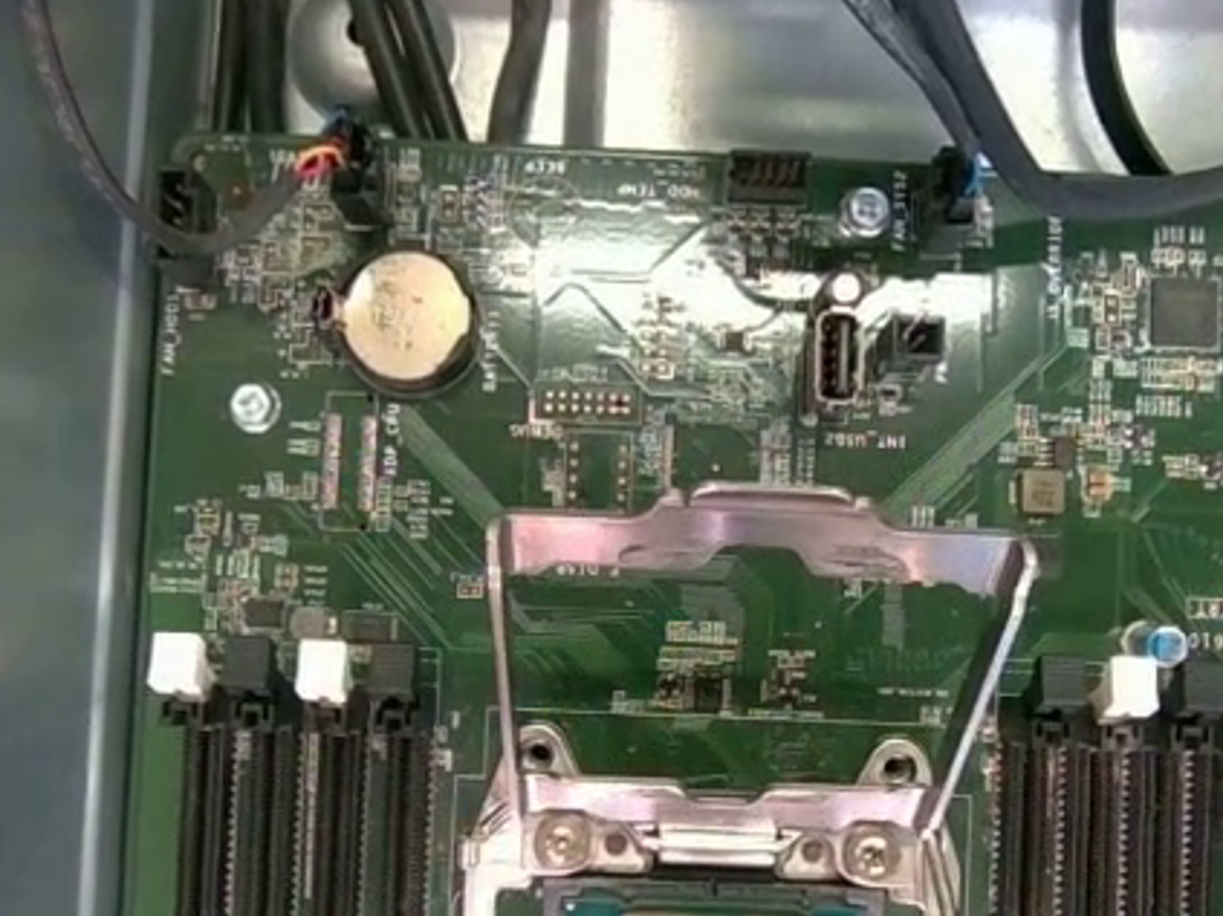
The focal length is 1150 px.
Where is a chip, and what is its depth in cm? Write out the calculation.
Position in the image: (1183, 304)
Opposite edges: (1149, 313), (1221, 313)
Size in pixels = 1221 - 1149 = 72 px
Physical size ≈ 1.2 cm
Distance from the camera = focal length · physical size / size in pixels = 1150 · 1.2 / 72 = 19.2 cm
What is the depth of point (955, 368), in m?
0.18
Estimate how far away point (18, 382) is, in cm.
14.5
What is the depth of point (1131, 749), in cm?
17.3
